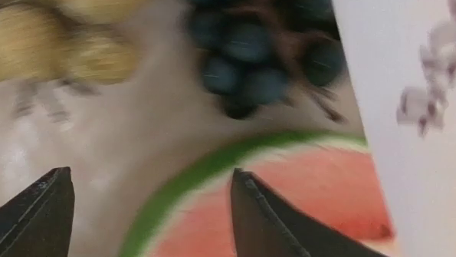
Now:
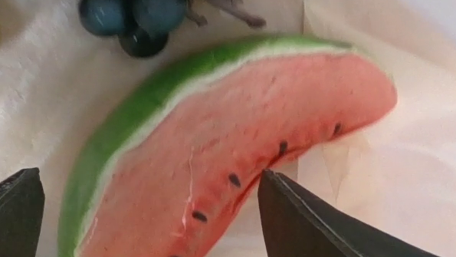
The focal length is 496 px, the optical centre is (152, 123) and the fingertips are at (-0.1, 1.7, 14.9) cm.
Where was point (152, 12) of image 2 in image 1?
[259, 86]
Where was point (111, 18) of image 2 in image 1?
[224, 80]
